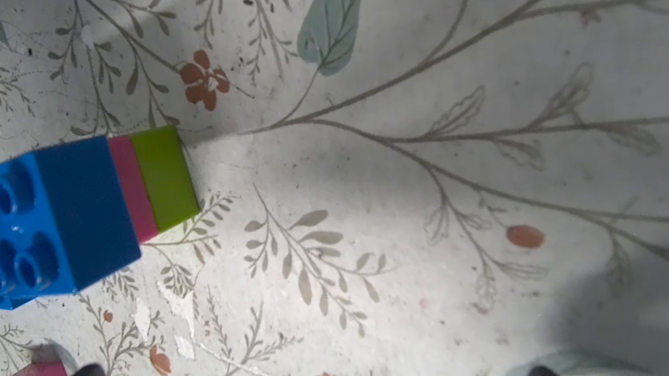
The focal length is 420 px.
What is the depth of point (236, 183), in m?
0.142
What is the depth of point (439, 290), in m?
0.117
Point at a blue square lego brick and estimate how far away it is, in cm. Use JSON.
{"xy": [46, 204], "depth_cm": 9.7}
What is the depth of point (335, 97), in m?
0.120
